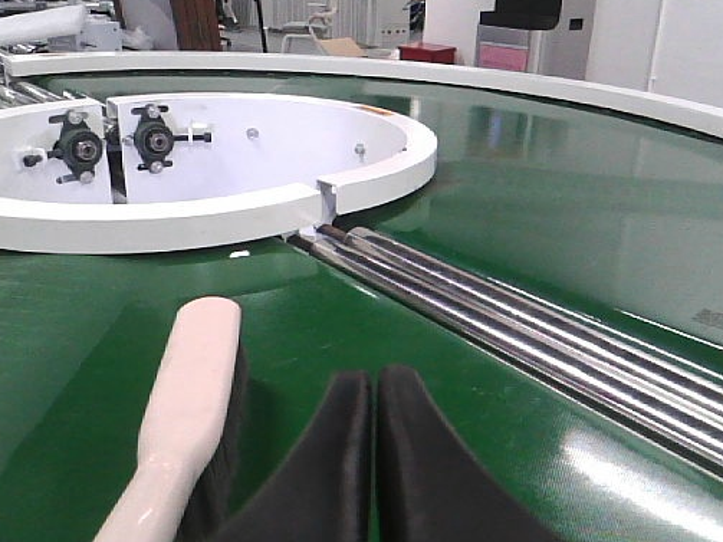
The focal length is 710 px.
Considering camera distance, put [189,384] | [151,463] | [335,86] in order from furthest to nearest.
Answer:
[335,86] → [189,384] → [151,463]

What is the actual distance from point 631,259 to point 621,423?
27.4 centimetres

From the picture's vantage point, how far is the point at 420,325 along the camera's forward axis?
0.522 m

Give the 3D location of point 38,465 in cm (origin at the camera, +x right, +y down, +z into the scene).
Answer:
(-16.7, 10.0, 37.6)

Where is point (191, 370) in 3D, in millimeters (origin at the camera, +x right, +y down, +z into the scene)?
(-84, 49, 357)

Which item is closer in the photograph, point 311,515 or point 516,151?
point 311,515

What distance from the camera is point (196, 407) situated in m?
0.327

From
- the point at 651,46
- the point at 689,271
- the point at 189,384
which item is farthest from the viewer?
the point at 651,46

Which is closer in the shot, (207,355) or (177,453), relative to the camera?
(177,453)

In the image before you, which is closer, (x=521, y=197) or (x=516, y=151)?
(x=521, y=197)

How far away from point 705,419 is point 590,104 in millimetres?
1038

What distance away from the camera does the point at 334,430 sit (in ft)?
0.313

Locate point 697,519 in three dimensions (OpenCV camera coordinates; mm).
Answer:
(162, 120, 348)

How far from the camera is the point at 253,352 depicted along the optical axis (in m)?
0.483

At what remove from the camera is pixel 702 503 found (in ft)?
1.177

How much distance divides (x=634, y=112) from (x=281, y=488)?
132.6 centimetres

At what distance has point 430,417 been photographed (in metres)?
0.097

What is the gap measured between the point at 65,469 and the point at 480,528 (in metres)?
0.351

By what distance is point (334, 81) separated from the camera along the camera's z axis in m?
1.558

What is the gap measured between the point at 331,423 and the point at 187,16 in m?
2.080

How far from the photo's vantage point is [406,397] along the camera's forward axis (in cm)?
10.8

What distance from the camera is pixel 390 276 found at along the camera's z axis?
604 millimetres

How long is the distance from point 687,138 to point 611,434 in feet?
2.799
